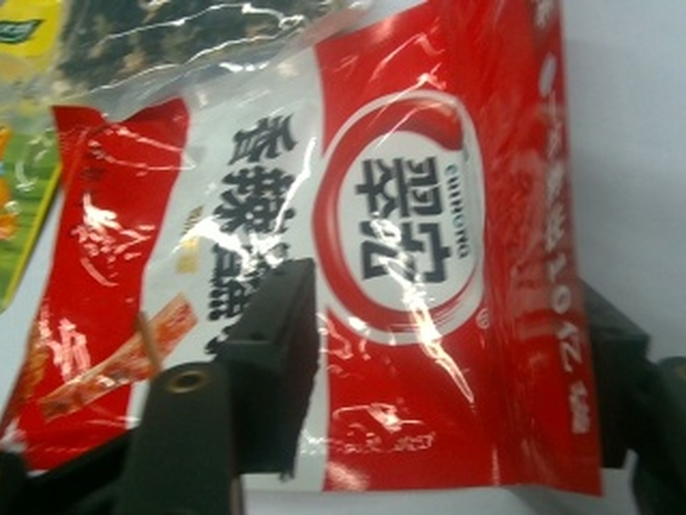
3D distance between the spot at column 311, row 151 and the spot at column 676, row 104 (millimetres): 114
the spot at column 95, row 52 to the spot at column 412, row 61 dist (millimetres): 155
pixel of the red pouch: column 438, row 267
